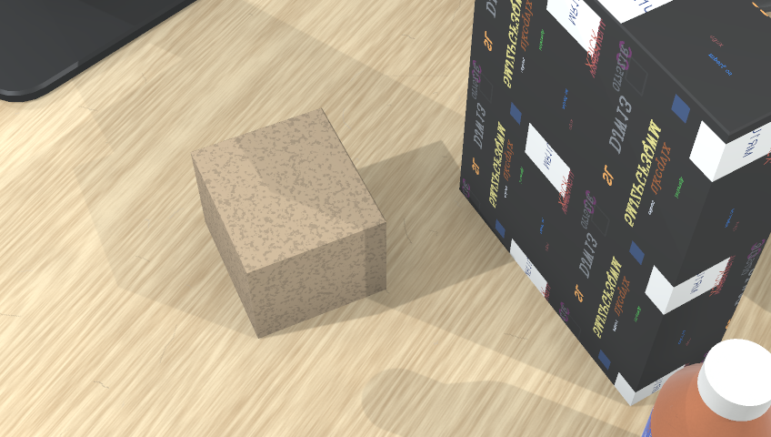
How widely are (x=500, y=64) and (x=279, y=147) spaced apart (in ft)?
0.42

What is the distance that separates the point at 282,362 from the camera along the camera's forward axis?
60.9cm

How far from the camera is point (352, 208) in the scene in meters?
0.59

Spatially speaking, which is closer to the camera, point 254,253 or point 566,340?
point 254,253

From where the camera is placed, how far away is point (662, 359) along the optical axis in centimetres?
56.6

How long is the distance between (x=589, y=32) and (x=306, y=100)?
27.5 cm

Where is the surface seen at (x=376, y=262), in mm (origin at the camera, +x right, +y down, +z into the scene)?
(-5, 23, 611)

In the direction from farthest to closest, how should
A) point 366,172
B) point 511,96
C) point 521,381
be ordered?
point 366,172, point 521,381, point 511,96

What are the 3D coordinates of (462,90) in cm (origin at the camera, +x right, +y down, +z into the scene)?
(4.8, -7.9, 72.4)

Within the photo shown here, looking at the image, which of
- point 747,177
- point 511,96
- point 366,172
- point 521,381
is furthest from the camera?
point 366,172

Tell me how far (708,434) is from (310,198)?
23.1 cm

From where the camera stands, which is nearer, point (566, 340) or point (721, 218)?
point (721, 218)

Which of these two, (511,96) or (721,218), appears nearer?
(721,218)

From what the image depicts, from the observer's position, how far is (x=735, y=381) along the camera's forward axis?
1.496 feet

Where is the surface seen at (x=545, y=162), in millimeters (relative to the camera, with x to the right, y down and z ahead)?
(77, -27, 564)

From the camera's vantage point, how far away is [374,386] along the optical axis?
0.60 meters

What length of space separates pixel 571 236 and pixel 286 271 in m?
0.14

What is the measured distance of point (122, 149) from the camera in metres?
0.69

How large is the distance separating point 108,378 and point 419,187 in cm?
20.6

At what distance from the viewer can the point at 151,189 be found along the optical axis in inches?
26.67

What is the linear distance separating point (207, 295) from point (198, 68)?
171mm

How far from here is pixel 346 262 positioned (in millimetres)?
598

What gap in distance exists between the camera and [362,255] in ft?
1.97
